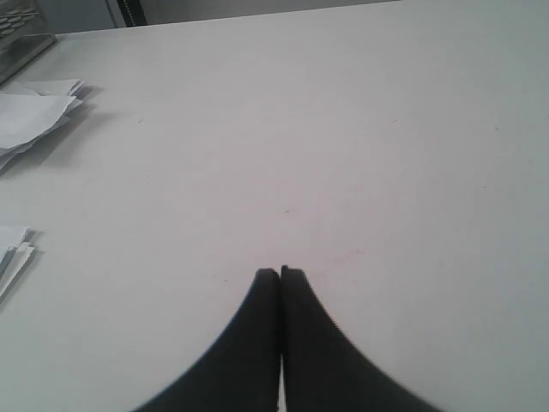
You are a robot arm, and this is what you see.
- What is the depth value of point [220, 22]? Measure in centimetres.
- 76.9 cm.
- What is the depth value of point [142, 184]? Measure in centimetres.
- 42.2 cm.
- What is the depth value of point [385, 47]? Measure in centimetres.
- 60.4 cm.
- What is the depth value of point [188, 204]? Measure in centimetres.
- 39.0 cm.
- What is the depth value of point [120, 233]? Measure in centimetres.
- 37.0 cm.
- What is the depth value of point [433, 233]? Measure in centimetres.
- 32.9 cm.
